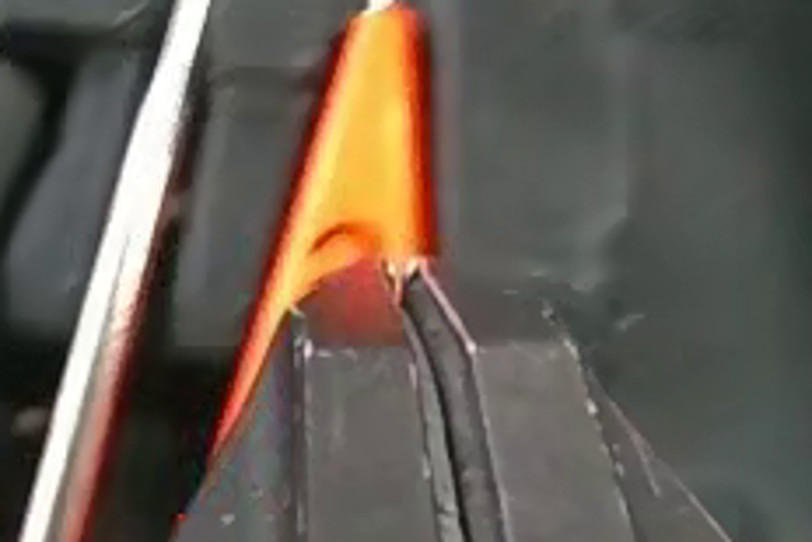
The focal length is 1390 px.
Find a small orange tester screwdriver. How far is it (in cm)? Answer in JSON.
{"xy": [355, 180], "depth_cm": 12.1}
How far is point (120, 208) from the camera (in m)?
0.12
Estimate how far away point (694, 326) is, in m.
0.13
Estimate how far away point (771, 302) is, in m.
0.13
